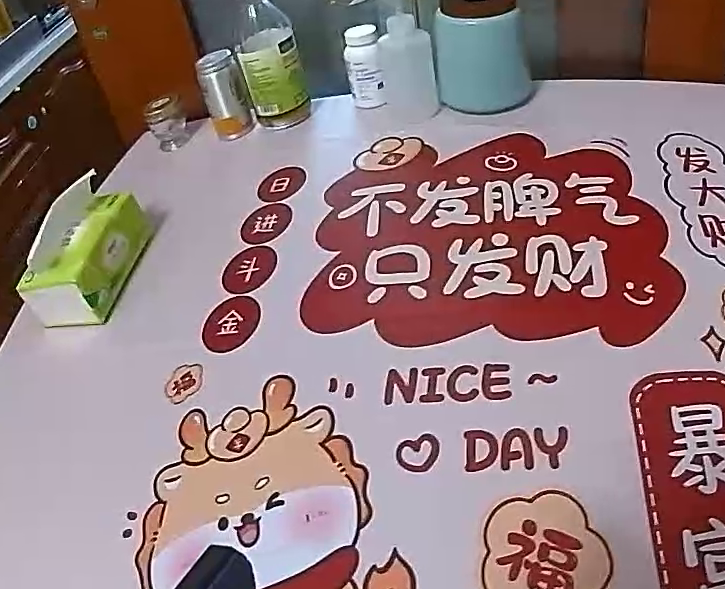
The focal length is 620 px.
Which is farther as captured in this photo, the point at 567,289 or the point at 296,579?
the point at 567,289

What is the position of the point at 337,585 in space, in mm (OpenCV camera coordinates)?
(-21, 175, 346)

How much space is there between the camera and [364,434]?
418mm

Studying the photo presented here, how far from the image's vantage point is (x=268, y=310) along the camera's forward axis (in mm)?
527

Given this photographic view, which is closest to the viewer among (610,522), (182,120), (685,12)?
(610,522)

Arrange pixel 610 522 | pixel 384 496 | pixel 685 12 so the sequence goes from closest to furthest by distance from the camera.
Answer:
1. pixel 610 522
2. pixel 384 496
3. pixel 685 12

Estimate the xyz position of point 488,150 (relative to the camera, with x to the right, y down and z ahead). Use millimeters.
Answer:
(127, -154, 627)

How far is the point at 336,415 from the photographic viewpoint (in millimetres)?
434

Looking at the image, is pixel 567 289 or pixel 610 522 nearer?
pixel 610 522

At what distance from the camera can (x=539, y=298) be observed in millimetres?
468

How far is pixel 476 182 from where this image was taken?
59.1cm

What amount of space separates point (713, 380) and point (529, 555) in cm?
18.6

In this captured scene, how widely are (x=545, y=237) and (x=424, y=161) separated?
0.176m

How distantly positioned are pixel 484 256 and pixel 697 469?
25.2cm

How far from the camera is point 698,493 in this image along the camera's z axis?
0.327m

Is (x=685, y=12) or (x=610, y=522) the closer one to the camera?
(x=610, y=522)

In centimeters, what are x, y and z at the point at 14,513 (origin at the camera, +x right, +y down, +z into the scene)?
(-30.9, 16.8, 44.3)

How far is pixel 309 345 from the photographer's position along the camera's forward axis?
0.489 m

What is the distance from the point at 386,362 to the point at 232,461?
13.6 centimetres

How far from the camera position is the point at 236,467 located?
1.388 ft

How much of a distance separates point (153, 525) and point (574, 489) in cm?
29.5

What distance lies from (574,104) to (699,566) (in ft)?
1.772

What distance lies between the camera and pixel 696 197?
0.518 m
